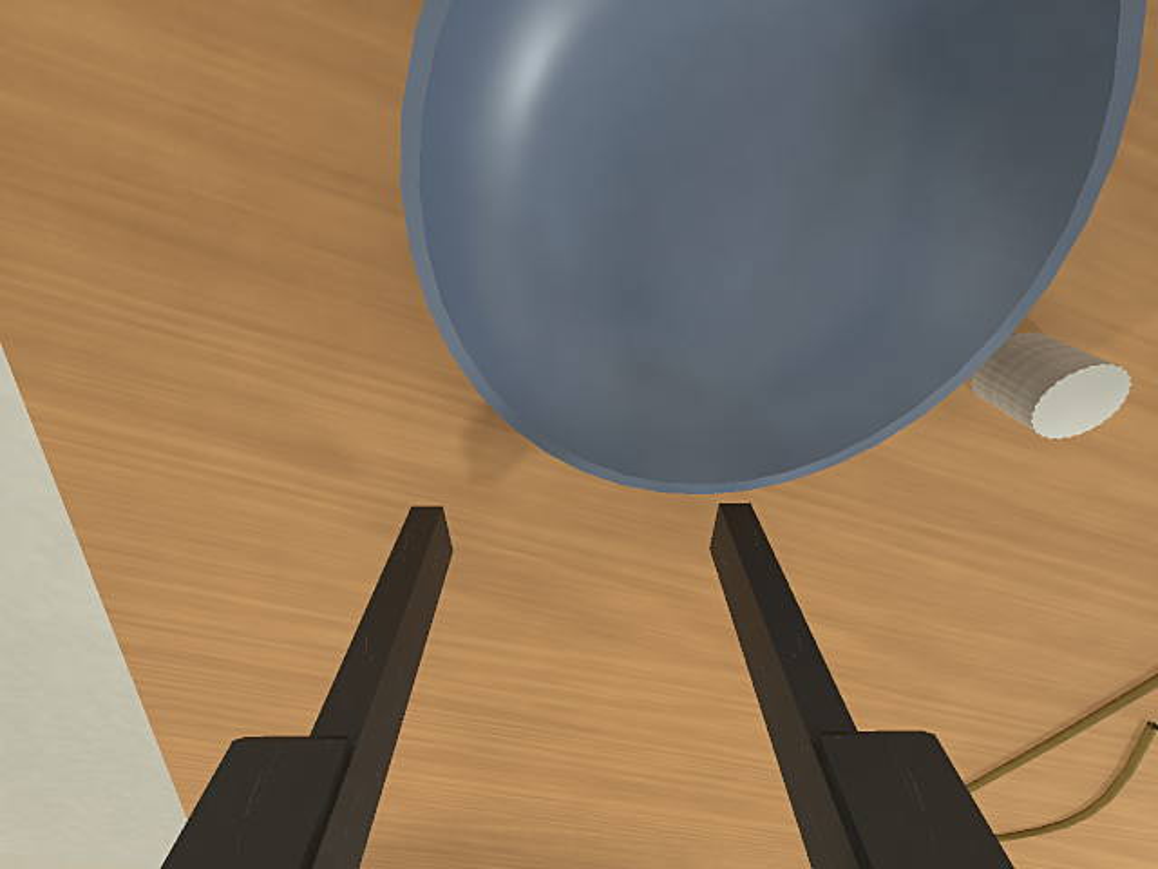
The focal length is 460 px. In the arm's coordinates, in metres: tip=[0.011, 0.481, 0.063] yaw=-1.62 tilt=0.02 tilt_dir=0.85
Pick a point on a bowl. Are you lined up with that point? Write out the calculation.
Bowl: pixel (748, 212)
Going straight down, the gripper lands at: (581, 494)
Gap right in the picture ≈ 0.034 m
Gap up in the picture ≈ 0.078 m
Picture right, in the arm's axes = (cos(yaw), sin(yaw)) = (cos(-1.62), sin(-1.62)) = (-0.049, -0.999)
Picture up, in the arm's axes = (-sin(yaw), cos(yaw)) = (0.999, -0.049)
Move = gap right * picture right + gap up * picture up = 0.034 * (-0.049, -0.999) + 0.078 * (0.999, -0.049) = (0.076, -0.038) m
New position = tip + move = (0.011, 0.481) + (0.076, -0.038) = (0.087, 0.443) m
Length of the move = sqrt(0.076^2 + (-0.038)^2) = 0.085 m
Lined up (within 0.02 m)? 0.085 >= 0.02, so no
